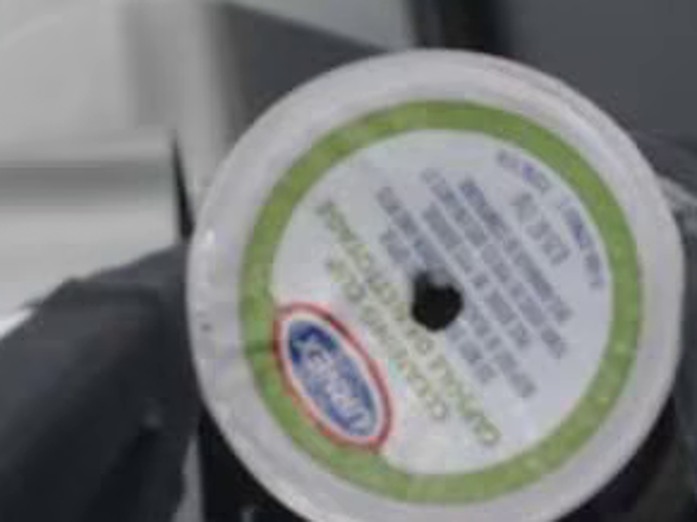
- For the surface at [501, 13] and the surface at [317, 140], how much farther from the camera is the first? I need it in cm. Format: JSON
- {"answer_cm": 53.9}
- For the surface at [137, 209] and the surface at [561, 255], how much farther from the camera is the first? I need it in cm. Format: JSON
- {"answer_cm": 8.8}
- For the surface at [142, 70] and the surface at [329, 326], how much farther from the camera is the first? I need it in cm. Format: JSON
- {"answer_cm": 20.7}
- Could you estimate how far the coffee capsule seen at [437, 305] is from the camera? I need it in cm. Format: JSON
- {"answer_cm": 11.6}
